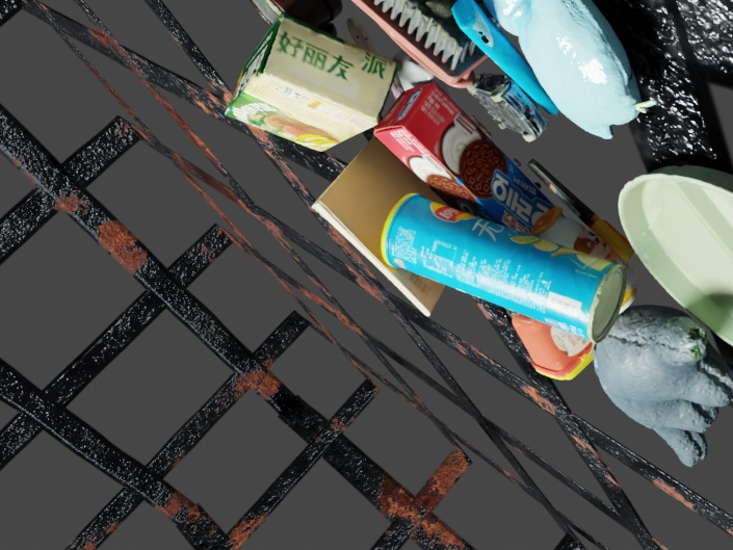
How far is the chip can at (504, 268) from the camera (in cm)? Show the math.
Opposite edges: (383, 228), (620, 311)
Actual size across the line of sight ~ 21.9 cm
Apparent size = sqrt((620 - 383)**2 + (311 - 228)**2) = 251 px
Focal length ~ 950 px
Depth = focal length * actual size / apparent size = 950 * 21.9 / 251 = 82.9 cm
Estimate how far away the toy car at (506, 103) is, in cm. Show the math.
Opposite edges: (477, 76), (539, 137)
Actual size across the line of sight ~ 6.9 cm
Apparent size = sqrt((539 - 477)**2 + (137 - 76)**2) = 87 px
Depth = focal length * actual size / apparent size = 950 * 6.9 / 87 = 75.3 cm
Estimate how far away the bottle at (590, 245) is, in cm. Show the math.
Opposite edges: (553, 222), (634, 295)
Actual size across the line of sight ~ 9.9 cm
Apparent size = sqrt((634 - 553)**2 + (295 - 222)**2) = 109 px
Depth = focal length * actual size / apparent size = 950 * 9.9 / 109 = 86.3 cm
